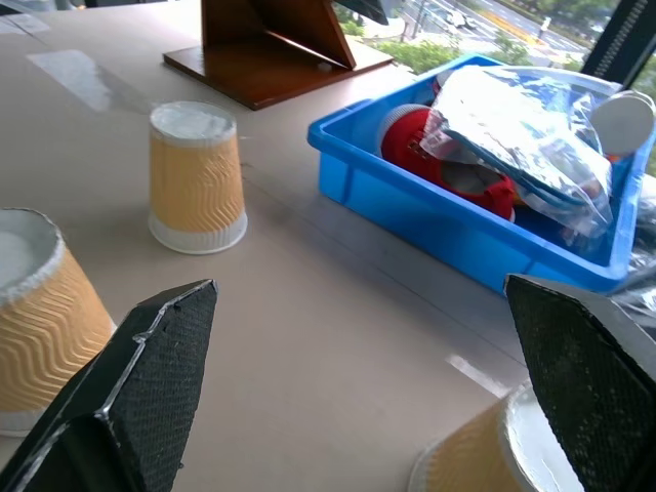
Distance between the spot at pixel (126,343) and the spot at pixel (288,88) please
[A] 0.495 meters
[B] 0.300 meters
A
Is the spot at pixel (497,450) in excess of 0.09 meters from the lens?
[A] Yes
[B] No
A
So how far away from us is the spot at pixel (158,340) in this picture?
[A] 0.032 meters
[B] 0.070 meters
B
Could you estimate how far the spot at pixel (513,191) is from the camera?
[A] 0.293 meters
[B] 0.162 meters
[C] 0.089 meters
A
